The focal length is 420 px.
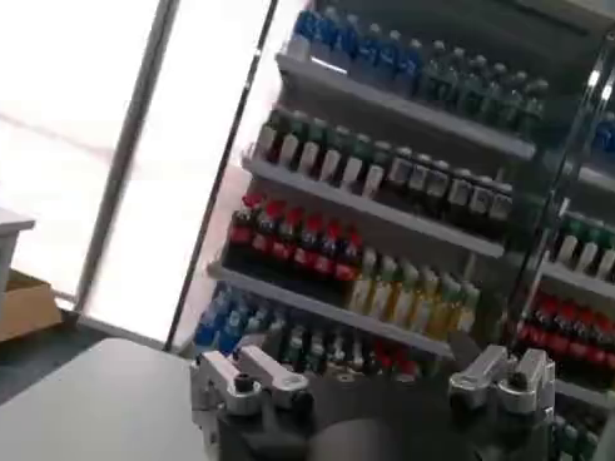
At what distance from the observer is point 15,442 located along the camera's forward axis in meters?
0.374

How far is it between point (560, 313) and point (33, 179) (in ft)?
7.593

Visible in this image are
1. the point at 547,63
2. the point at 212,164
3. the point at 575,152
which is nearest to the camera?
the point at 575,152

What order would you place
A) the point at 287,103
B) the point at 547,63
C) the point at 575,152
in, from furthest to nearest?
the point at 287,103, the point at 547,63, the point at 575,152

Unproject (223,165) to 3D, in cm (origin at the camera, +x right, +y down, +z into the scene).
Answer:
(-24.0, -18.7, 122.8)

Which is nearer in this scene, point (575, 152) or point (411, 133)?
point (575, 152)

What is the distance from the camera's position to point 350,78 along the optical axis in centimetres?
131.0

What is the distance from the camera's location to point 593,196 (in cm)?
143.7

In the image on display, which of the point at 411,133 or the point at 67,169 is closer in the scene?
the point at 411,133

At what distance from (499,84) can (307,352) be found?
3.562 feet

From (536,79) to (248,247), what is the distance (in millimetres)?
1178

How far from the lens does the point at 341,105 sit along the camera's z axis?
1.557m

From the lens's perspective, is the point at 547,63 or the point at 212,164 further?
the point at 212,164

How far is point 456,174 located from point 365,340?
671mm

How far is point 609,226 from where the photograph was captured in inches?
51.46

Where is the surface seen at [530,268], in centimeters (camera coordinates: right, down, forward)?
(65.0, 11.1, 114.7)

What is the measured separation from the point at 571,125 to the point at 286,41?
930mm

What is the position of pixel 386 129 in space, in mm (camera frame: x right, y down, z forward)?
(303, -382, 1555)

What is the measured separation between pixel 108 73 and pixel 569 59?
1898 mm

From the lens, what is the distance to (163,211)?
1.997m

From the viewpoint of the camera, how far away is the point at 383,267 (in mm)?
1329

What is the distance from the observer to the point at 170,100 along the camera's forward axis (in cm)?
195.0

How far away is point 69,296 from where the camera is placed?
207.4 cm
